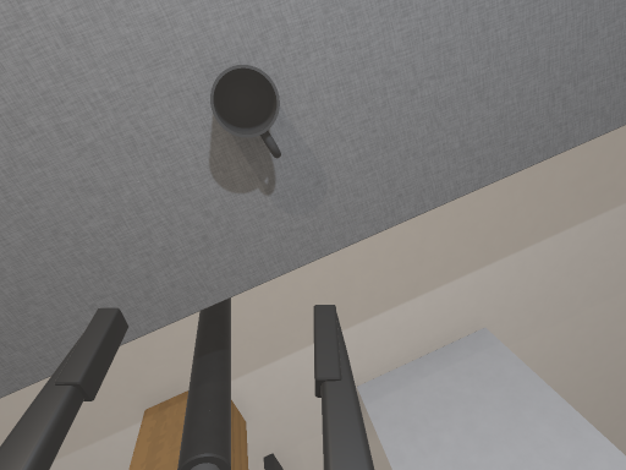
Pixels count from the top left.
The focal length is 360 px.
With the gripper as reference, the spot at (84, 301) sits to the left.
The arm's lateral step to align the jaws with the spot at (143, 298) is 194 mm left.
The forward distance from the fingertips along the gripper's axis to the mug is 343 mm.
The picture puts the spot at (143, 298) at a depth of 497 mm.
Distance from the fingertips to the spot at (265, 1): 390 mm.
From the viewpoint of this photo, the spot at (84, 301) is 481 mm away.
